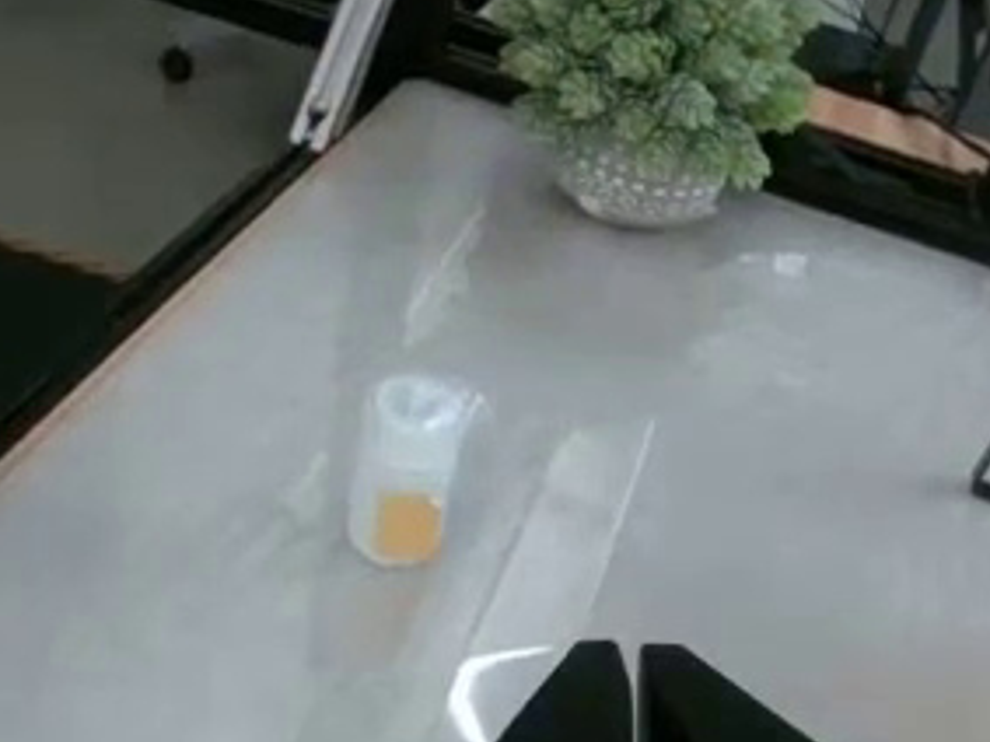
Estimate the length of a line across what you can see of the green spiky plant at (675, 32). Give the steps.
Physical span ≈ 14.1 cm
Endpoints: (491, 3), (795, 51)
Span in pixels = √((795 − 491)² + (51 − 3)²) = 308 px
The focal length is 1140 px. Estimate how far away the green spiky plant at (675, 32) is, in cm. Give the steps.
Depth = focal length × physical span / span in pixels = 1140 × 14.1 / 308 = 52.2 cm
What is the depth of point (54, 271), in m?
1.963
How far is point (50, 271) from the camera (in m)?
1.960
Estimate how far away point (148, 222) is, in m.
2.126
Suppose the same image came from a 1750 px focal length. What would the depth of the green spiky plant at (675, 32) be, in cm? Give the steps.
Depth = focal length × physical span / span in pixels = 1750 × 14.1 / 308 = 80.1 cm
